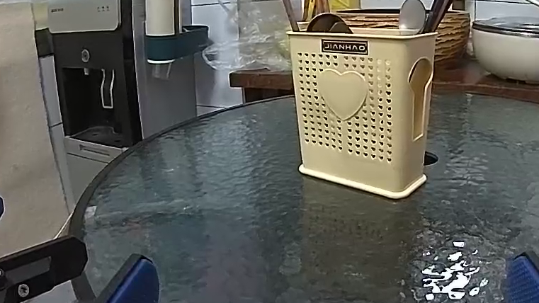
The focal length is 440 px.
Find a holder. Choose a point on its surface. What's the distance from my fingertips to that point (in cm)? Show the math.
Where the fingertips would meet: pixel (333, 250), depth ≈ 12.9 cm
Holder: pixel (364, 90), depth ≈ 40.6 cm
Ahead = object depth - fingertip depth = 40.6 - 12.9 = 27.7 cm
Right of the fingertips ≈ 3.1 cm
Down from the fingertips ≈ -7.4 cm
Total distance = √(ahead² + right² + down²) = √(27.7² + 3.1² + (-7.4)²) = 28.8 cm
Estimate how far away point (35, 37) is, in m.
1.019
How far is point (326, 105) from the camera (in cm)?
43.9
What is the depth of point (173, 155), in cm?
55.5
